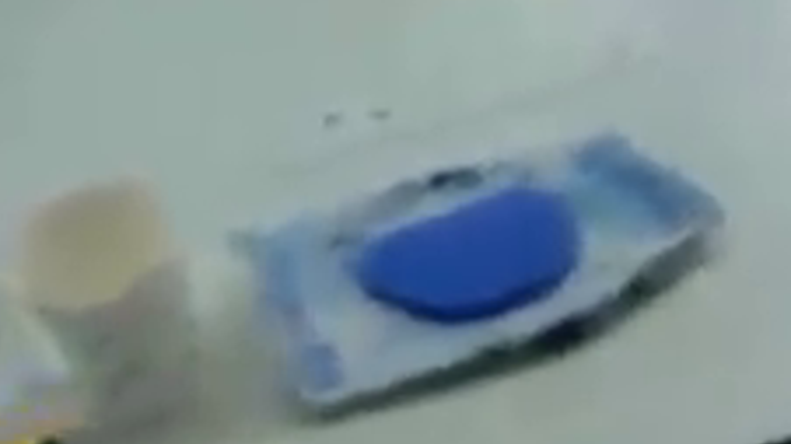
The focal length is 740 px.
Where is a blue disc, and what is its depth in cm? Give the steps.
Pixel: (488, 256)
Edges: (374, 297), (575, 223)
Apparent size = √((575 - 374)² + (297 - 223)²) = 214 px
Real size ≈ 10.3 cm
Distance = focal length · real size / apparent size = 740 · 10.3 / 214 = 35.6 cm
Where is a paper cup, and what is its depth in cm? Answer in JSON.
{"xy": [99, 267], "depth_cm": 23.9}
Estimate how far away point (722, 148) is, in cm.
43.4
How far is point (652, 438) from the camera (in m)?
0.266
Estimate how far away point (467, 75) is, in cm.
51.6
